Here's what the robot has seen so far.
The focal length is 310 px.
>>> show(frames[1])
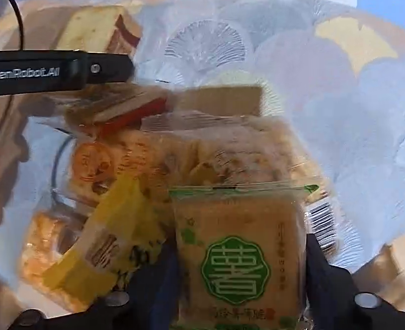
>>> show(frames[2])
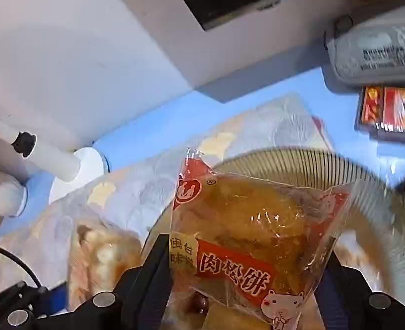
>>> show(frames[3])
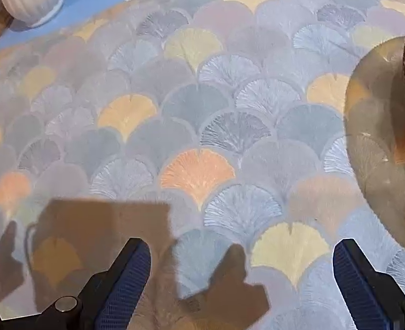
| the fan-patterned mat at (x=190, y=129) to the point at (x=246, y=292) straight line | 5.6in |
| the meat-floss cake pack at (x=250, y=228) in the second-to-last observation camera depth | 4.0in |
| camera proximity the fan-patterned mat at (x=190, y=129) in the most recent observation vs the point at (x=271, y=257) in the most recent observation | the point at (x=271, y=257) in the most recent observation |
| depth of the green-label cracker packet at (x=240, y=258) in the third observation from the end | 3.8in |
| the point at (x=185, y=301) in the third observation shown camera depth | 8.3in |
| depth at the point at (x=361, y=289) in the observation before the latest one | 3.0in |
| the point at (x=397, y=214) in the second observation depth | 7.6in |
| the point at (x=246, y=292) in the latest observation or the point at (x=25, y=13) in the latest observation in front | the point at (x=246, y=292) in the latest observation |
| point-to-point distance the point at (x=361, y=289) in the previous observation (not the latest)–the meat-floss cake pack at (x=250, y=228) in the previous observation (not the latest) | 1.7in |
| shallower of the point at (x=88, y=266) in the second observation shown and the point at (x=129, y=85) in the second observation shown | the point at (x=88, y=266) in the second observation shown |
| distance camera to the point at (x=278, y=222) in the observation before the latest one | 4.0in |
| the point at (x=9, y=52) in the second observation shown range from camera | 14.1in |
